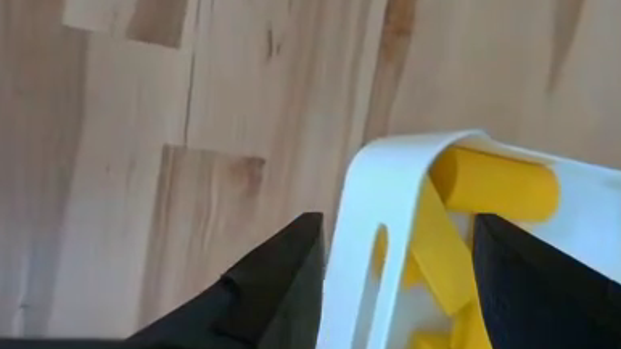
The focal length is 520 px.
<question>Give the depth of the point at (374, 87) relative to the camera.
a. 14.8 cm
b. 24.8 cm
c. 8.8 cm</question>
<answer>b</answer>
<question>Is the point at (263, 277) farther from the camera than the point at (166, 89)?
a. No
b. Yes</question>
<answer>a</answer>
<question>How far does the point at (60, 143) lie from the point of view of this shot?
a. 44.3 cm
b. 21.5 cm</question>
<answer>b</answer>
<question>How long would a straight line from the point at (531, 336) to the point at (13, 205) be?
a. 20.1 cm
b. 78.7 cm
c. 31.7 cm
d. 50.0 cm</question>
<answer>a</answer>
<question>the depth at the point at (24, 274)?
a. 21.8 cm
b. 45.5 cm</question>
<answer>a</answer>
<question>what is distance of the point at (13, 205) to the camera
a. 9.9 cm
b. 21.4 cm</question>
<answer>b</answer>
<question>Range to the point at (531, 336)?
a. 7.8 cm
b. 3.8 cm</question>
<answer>a</answer>
